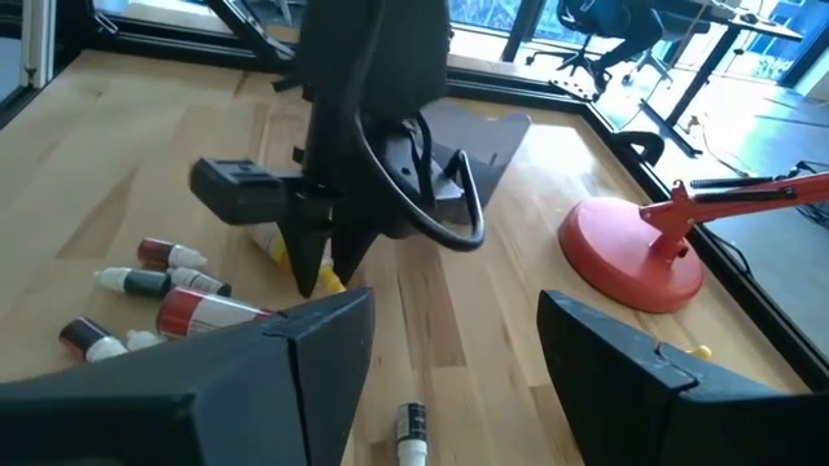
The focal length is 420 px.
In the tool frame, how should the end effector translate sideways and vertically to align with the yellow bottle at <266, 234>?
Left by 13.6 cm; down by 6.4 cm
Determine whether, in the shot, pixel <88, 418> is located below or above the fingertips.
Below
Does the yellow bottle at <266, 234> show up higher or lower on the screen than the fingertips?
Higher
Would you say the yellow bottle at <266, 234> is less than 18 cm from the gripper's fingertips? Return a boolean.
False
